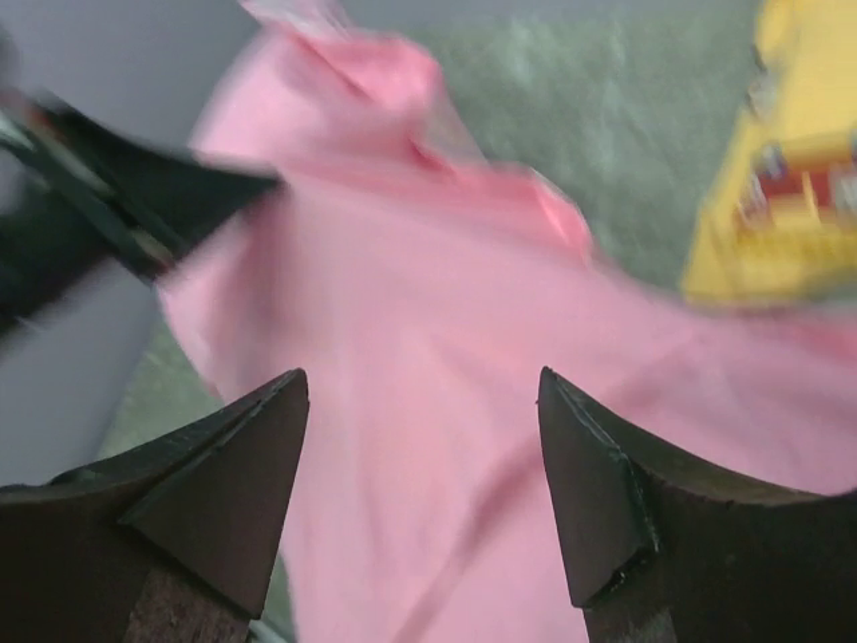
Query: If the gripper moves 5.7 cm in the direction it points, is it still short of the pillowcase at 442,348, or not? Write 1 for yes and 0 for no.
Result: 1
